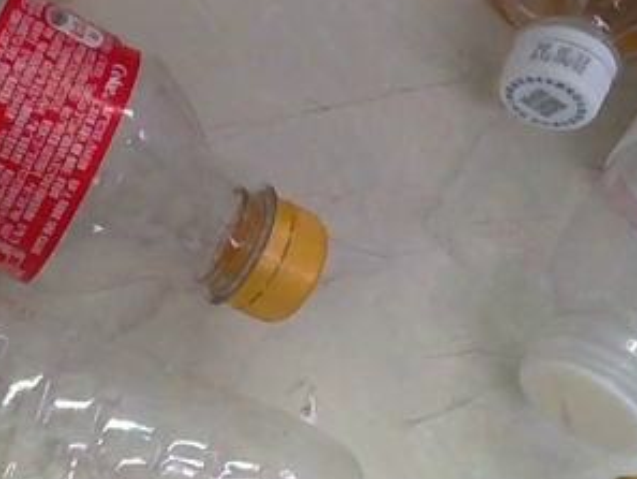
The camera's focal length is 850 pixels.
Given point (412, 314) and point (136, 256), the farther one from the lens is point (412, 314).
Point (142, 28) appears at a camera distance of 24 centimeters.
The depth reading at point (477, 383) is 28 centimeters.
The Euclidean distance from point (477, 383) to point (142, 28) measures 15 centimeters.
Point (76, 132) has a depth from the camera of 16 centimeters.
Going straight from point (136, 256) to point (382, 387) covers 10 centimeters.
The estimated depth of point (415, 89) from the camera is 29 centimeters.
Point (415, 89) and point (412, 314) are 7 centimeters apart.
